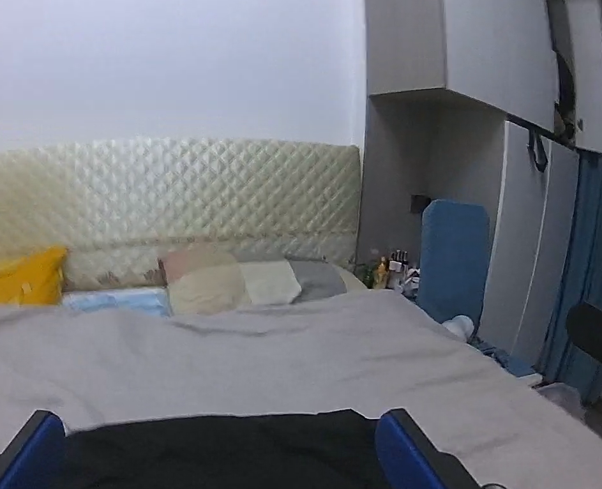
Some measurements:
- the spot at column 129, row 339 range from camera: 822mm.
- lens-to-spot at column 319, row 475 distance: 348mm.
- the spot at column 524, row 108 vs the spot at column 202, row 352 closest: The spot at column 202, row 352.
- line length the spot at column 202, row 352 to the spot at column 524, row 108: 1478mm.
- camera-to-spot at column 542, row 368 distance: 1825mm.
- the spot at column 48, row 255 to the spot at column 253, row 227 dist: 729mm.
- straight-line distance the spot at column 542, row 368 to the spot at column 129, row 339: 2091mm.
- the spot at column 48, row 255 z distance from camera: 1079mm.
